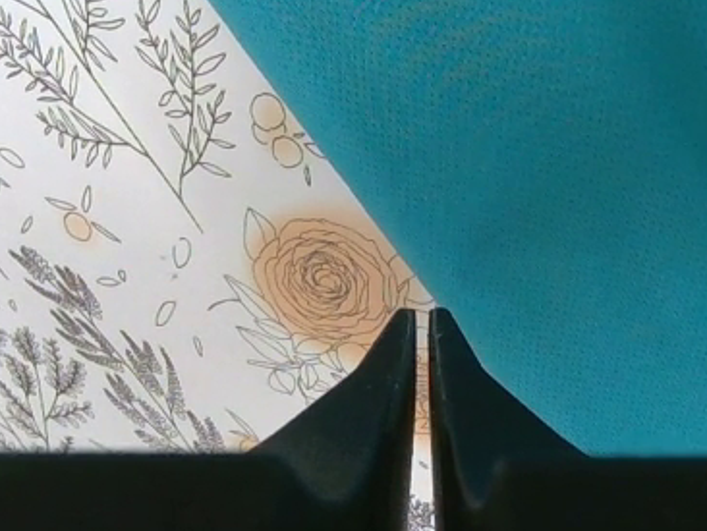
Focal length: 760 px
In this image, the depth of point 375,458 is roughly 0.079 meters.
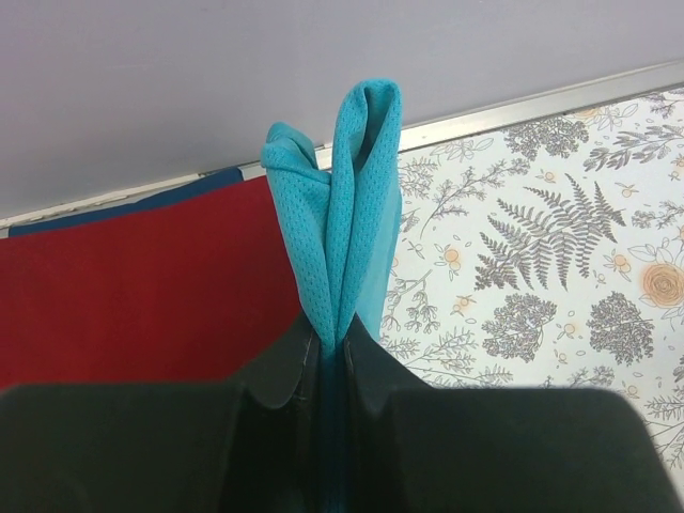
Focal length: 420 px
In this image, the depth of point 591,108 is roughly 0.408 meters.
